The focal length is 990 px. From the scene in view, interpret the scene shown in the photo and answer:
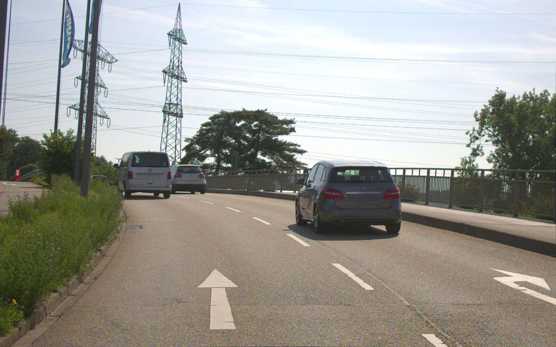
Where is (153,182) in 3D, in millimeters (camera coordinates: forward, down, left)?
(39482, 511, 4867)

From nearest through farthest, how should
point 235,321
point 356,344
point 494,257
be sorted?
1. point 356,344
2. point 235,321
3. point 494,257

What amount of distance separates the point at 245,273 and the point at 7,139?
395cm

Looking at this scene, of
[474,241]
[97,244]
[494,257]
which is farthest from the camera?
[474,241]

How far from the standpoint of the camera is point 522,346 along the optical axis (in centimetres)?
816

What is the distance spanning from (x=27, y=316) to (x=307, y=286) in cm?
421

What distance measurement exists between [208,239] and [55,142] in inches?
1208

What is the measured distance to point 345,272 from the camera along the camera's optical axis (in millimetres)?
13570

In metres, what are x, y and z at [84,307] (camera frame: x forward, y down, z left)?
(10.30, 1.42, 1.99)

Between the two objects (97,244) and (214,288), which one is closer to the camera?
(214,288)

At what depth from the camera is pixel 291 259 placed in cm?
1535

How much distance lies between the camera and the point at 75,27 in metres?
58.4

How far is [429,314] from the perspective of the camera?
10029mm

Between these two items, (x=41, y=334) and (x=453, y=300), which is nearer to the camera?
(x=41, y=334)

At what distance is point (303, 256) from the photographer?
15.9m

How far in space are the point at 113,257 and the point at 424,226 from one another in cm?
917

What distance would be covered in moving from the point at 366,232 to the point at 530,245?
15.0ft

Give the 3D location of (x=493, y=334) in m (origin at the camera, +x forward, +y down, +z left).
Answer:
(8.80, 1.45, -1.92)

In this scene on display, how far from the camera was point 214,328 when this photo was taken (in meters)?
9.04

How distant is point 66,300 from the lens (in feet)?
34.7

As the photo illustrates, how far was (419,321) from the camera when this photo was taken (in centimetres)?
942

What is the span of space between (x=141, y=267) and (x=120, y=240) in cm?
190

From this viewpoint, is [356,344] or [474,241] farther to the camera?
[474,241]
